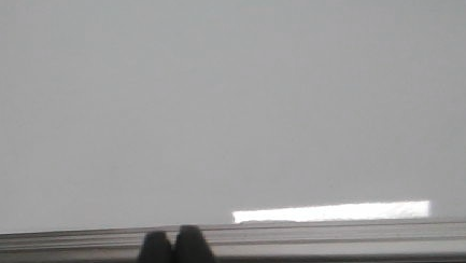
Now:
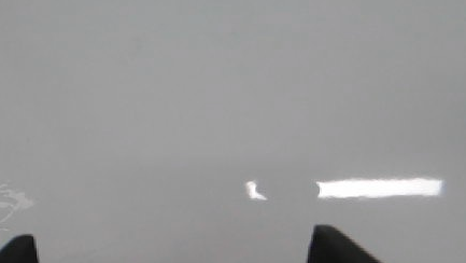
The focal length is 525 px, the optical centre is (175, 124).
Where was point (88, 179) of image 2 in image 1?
[13, 65]
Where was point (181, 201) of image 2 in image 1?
[121, 79]
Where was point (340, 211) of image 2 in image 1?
[305, 72]
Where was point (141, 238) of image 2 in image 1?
[75, 126]
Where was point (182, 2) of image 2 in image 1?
out of view
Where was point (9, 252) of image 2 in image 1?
on the gripper
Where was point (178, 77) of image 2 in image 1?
out of view
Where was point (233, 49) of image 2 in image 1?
out of view
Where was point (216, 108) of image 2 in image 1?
out of view
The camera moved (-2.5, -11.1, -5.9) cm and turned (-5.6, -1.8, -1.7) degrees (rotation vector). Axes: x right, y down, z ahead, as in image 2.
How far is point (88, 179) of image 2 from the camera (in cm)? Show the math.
Same point in image 1: (13, 65)
Lens distortion: small
With the camera's turn undone = (13, 65) rotated by (5.6, 1.8, 1.7) degrees = (31, 8)
Disparity in y = 8 - 179 = -171 px
Pixels from centre = 8 - 124 = -116 px
Depth = (focal length × move down - pixels from centre × move ahead) / disparity = (525 × (-11.1) - (-116) × (-5.9)) / (-171) = (-5827.5 - 684.4) / (-171) = -6511.9 / (-171) = 38.1 cm
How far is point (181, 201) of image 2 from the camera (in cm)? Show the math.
Same point in image 1: (121, 79)
Lens distortion: small
With the camera's turn undone = (121, 79) rotated by (5.6, 1.8, 1.7) degrees = (139, 26)
Disparity in y = 26 - 201 = -175 px
Pixels from centre = 26 - 124 = -98 px
Depth = (focal length × move down - pixels from centre × move ahead) / disparity = (525 × (-11.1) - (-98) × (-5.9)) / (-175) = (-5827.5 - 578.2) / (-175) = -6405.7 / (-175) = 36.6 cm
